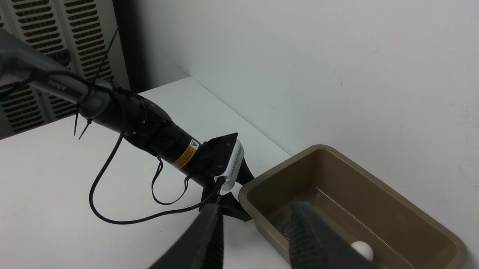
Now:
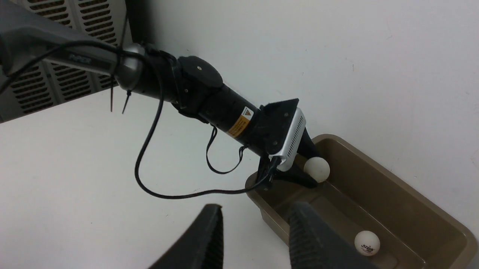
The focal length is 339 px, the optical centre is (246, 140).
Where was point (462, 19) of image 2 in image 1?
[443, 33]
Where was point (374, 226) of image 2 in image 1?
[368, 236]
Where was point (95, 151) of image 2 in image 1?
[87, 168]
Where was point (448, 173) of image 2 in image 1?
[436, 182]
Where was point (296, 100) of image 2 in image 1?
moved
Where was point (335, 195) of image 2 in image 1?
[327, 206]
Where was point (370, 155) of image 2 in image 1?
[360, 166]
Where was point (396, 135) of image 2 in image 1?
[385, 145]
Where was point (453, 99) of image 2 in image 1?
[438, 109]
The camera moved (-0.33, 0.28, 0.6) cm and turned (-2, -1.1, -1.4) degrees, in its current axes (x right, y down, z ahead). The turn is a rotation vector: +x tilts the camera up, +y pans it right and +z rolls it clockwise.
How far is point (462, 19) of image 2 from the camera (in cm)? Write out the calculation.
Same point in image 1: (443, 33)
Lens distortion: small
Corrected for the turn = (443, 33) rotated by (2, 1.1, 1.4) degrees = (457, 24)
Shift in x = 457 − 462 = -5 px, too small to triangulate
Depth ≈ 42.4 cm
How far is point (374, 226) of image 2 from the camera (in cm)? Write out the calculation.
Same point in image 1: (368, 236)
Lens distortion: small
Corrected for the turn = (368, 236) rotated by (2, 1.1, 1.4) degrees = (372, 227)
Shift in x = 372 − 374 = -2 px, too small to triangulate
Depth ≈ 62.8 cm
